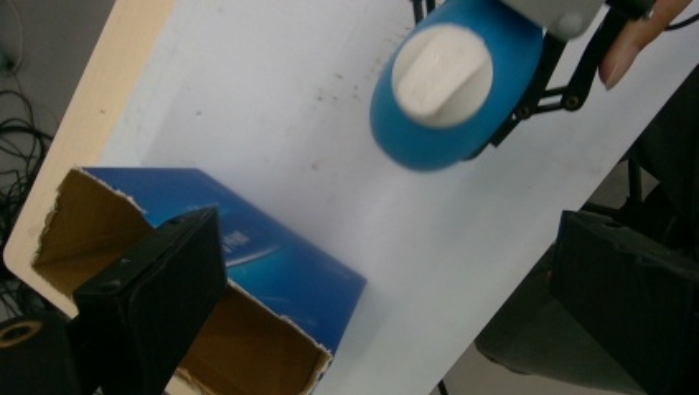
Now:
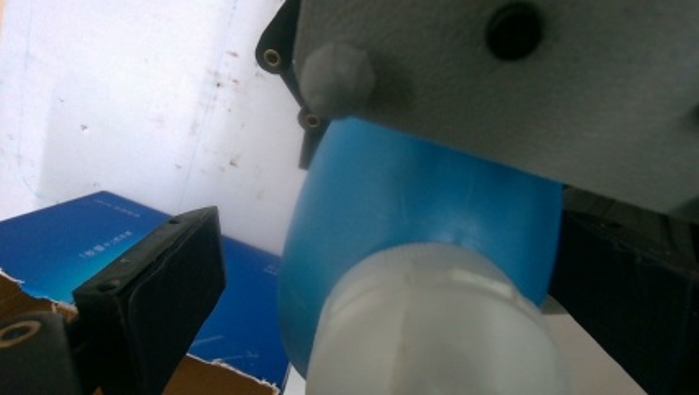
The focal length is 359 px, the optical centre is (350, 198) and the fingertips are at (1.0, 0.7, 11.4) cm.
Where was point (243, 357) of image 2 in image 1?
[304, 322]
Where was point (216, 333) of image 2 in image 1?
[283, 296]
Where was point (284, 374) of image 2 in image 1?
[337, 344]
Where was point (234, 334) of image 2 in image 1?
[298, 302]
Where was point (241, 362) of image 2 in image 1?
[303, 324]
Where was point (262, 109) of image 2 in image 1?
[352, 125]
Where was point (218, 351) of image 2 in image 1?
[285, 310]
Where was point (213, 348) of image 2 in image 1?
[282, 307]
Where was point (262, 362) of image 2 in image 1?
[320, 332]
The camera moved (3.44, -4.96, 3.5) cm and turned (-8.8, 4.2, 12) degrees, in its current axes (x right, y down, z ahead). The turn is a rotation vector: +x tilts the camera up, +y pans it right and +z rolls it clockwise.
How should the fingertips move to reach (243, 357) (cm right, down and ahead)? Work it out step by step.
Match in image 1: (304, 322)
Lens distortion: small
Without the rotation = (304, 322) rotated by (8.8, -4.2, -12) degrees = (300, 273)
Shift in y = 273 - 357 = -84 px
Pixels from centre = 273 - 198 = 75 px
Depth = (focal length × move down - pixels from centre × move ahead) / shift = (359 × (-4.96) - 75 × 3.5) / (-84) = (-1780.64 - 262.5) / (-84) = -2043.14 / (-84) = 24.3 cm
Right of the camera = (x - centre x) × depth / focal length = (243 - 350) × 24.3 / 359 = -7.2 cm
Down from the camera = (y - centre y) × depth / focal length = (357 - 198) × 24.3 / 359 = 10.8 cm
From the fingertips = (right, down, depth) - fingertips = (-7.2, 10.8, 24.3) - (1.0, 0.7, 11.4) = (-8.2, 10.1, 12.9) cm
Is that point where the fingertips would close? no
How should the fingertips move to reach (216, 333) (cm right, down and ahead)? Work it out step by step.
Match in image 1: (283, 296)
Lens distortion: small
Without the rotation = (283, 296) rotated by (8.8, -4.2, -12) degrees = (274, 254)
Shift in y = 254 - 333 = -79 px
Pixels from centre = 254 - 198 = 56 px
Depth = (focal length × move down - pixels from centre × move ahead) / shift = (359 × (-4.96) - 56 × 3.5) / (-79) = (-1780.64 - 196) / (-79) = -1976.64 / (-79) = 25.0 cm
Right of the camera = (x - centre x) × depth / focal length = (216 - 350) × 25.0 / 359 = -9.3 cm
Down from the camera = (y - centre y) × depth / focal length = (333 - 198) × 25.0 / 359 = 9.4 cm
From the fingertips = (right, down, depth) - fingertips = (-9.3, 9.4, 25.0) - (1.0, 0.7, 11.4) = (-10.3, 8.7, 13.6) cm
Is that point where the fingertips would close? no
